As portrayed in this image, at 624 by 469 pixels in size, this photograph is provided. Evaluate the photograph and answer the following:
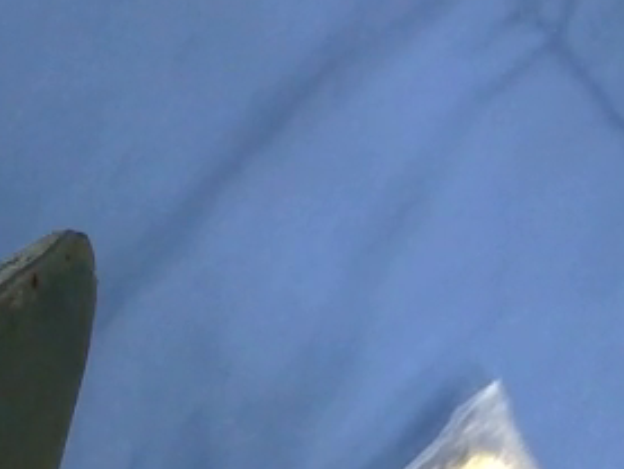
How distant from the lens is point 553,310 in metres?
0.370

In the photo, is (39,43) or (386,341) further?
(386,341)

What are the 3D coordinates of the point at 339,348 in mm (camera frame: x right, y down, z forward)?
(10, 39, 349)

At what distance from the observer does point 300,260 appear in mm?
343

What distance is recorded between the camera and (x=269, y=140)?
0.338 metres

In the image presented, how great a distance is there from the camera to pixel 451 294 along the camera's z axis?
35.9 cm

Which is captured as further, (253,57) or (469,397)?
(469,397)

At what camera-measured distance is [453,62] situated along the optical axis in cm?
35.5

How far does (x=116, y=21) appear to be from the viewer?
323 mm

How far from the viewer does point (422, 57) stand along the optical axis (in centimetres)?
35.1

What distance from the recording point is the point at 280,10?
337 millimetres

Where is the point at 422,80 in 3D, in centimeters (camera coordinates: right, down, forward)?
(4.1, -5.7, 35.2)

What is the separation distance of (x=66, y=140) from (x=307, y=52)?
0.285ft

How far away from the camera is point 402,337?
0.355 metres

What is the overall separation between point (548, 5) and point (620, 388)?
0.152 meters

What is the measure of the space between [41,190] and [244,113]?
0.071m

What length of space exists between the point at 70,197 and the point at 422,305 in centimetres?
12.8

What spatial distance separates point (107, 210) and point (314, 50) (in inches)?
3.52

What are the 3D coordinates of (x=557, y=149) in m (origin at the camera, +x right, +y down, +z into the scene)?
(0.094, -0.033, 0.367)
